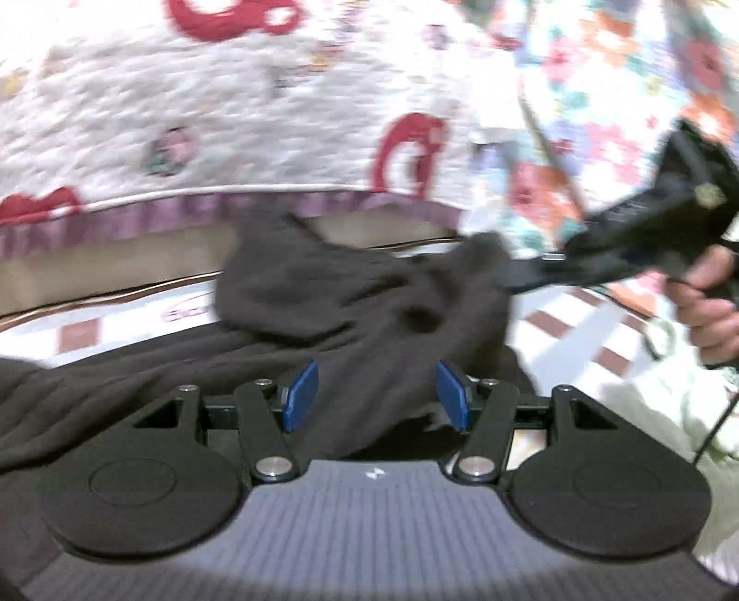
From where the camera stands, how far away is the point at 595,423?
0.08 meters

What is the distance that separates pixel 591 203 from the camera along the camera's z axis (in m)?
0.66

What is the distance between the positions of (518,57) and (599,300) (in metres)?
0.66

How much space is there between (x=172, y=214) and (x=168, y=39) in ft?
0.86

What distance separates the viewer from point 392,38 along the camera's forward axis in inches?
19.80

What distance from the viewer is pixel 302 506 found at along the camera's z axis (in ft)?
0.17

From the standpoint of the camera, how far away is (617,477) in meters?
0.05

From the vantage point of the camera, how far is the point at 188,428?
7.2cm

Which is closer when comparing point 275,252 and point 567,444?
point 567,444

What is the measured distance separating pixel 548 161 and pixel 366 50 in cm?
50.6

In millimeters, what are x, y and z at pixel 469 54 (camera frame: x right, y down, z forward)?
(207, -526, 607)

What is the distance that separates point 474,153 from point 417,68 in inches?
9.68

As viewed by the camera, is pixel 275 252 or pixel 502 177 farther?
pixel 502 177

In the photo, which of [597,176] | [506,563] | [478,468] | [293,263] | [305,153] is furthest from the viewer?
[597,176]

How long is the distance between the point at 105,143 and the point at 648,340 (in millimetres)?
923

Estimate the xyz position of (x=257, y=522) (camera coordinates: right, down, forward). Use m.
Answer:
(-0.020, 0.038, 0.046)

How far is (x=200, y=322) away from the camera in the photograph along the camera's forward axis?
15.61 inches

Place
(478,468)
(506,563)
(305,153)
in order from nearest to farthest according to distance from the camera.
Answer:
1. (506,563)
2. (478,468)
3. (305,153)

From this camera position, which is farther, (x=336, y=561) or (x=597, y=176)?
(x=597, y=176)

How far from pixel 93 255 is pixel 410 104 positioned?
594 mm

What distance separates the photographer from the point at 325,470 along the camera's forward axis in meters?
0.06

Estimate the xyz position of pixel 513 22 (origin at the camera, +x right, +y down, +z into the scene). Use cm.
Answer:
(38.4, -75.2, 68.0)

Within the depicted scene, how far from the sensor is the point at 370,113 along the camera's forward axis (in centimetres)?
54.2
